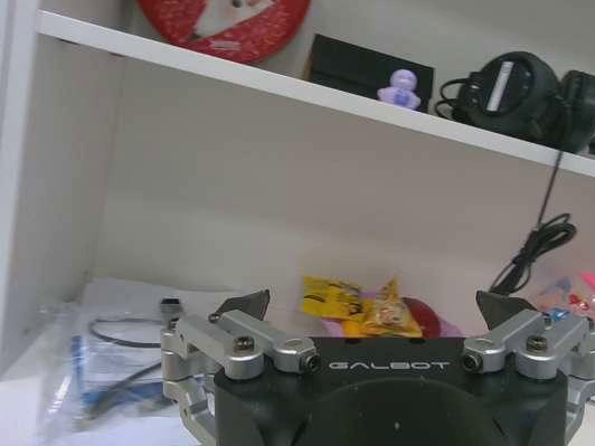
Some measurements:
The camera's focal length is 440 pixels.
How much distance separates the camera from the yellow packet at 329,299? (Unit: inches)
That's 24.3 in.
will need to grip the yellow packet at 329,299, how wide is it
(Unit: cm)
I'd put it at 8.2 cm.
